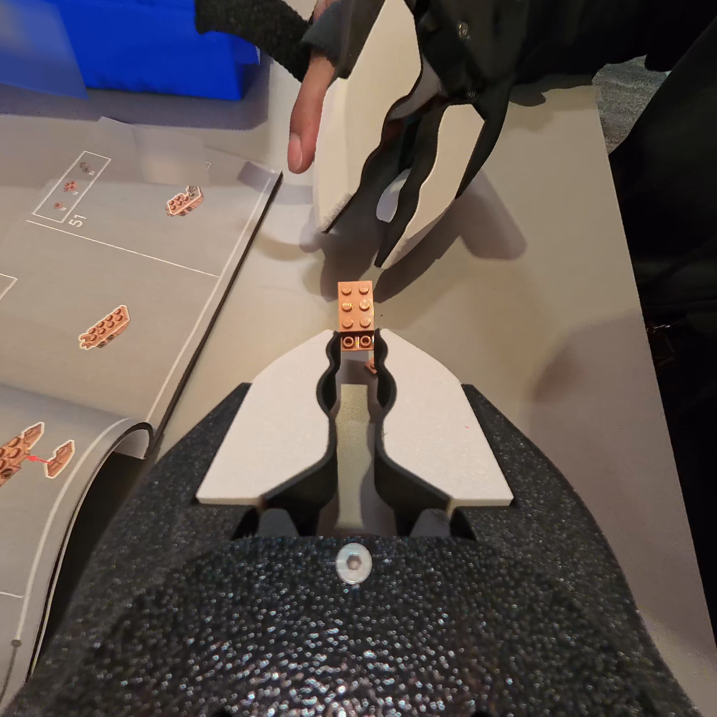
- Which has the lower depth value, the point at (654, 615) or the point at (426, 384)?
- the point at (426, 384)
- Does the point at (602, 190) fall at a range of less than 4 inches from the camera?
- no
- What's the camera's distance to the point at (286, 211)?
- 8.0 inches
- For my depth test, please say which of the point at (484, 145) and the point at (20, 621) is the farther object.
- the point at (484, 145)
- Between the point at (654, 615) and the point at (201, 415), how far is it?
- 9.8 inches
